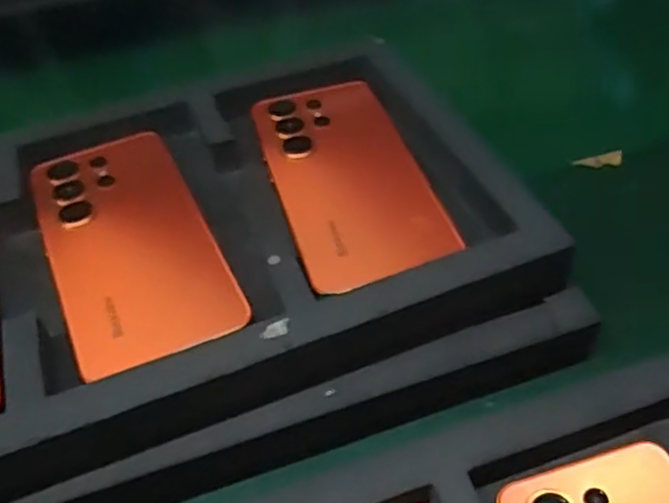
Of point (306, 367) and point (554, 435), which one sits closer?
point (554, 435)

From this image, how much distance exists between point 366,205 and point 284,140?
74mm

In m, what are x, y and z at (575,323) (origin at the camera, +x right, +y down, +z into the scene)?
(0.113, 0.034, 0.322)

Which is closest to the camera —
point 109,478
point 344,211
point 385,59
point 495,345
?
point 109,478

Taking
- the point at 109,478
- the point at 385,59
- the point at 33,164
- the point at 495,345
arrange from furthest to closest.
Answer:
the point at 385,59 > the point at 33,164 > the point at 495,345 > the point at 109,478

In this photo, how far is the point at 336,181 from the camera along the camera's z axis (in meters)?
0.38

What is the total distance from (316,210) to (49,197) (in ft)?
0.49

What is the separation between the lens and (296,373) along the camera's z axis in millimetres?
325

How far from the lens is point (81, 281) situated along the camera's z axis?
0.34m

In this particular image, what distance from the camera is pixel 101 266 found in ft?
1.13

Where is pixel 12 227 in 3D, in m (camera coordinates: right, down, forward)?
(-0.172, -0.013, 0.375)

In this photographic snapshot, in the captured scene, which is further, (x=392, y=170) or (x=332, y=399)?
(x=392, y=170)

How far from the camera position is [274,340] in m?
0.29

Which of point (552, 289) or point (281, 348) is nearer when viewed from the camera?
point (281, 348)

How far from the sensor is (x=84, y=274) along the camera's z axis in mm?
340

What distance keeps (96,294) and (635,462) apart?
0.25 meters

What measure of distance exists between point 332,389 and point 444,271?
7.2cm

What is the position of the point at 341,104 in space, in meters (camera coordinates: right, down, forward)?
(0.004, -0.091, 0.428)

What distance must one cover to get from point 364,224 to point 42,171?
0.19 metres

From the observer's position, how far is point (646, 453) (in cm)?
28.8

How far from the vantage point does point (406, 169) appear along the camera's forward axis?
0.38 m

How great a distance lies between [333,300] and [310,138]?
0.439ft

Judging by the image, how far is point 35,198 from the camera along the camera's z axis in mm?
383
